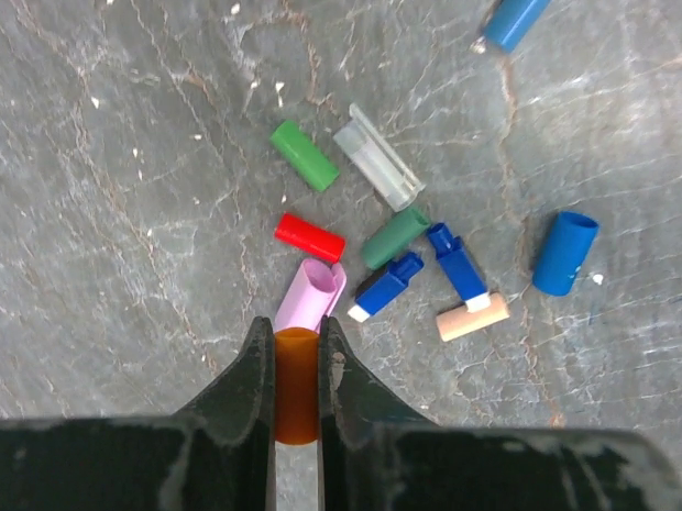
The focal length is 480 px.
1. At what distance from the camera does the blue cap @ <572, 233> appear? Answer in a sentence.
It's about 17.7 centimetres away.
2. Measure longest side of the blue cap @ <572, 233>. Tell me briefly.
3.3 centimetres.
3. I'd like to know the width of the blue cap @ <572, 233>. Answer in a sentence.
I'd put it at 1.5 centimetres.
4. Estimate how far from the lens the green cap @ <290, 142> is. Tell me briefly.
18.9 centimetres, roughly.
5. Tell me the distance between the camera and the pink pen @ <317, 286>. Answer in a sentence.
Its depth is about 21.0 centimetres.
